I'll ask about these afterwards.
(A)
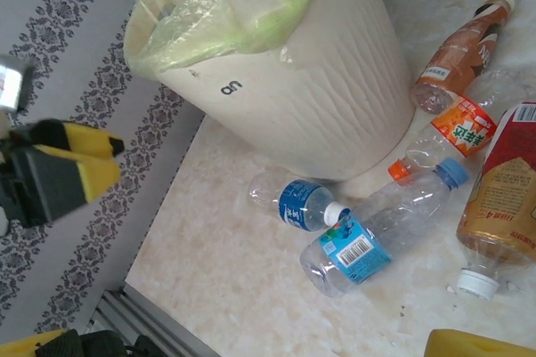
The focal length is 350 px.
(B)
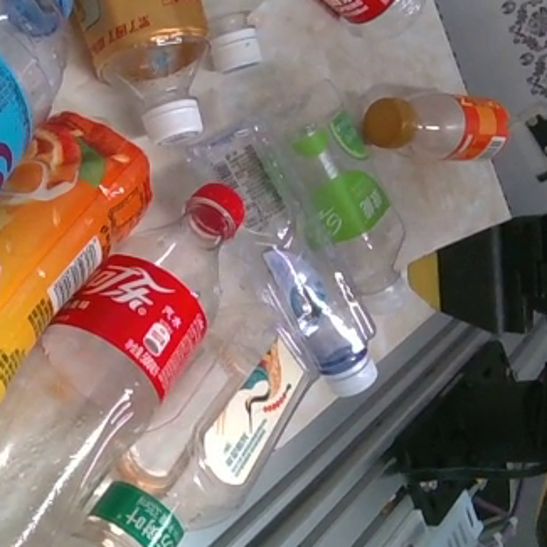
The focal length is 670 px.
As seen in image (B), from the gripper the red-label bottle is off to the left.
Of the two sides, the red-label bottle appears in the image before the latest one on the right.
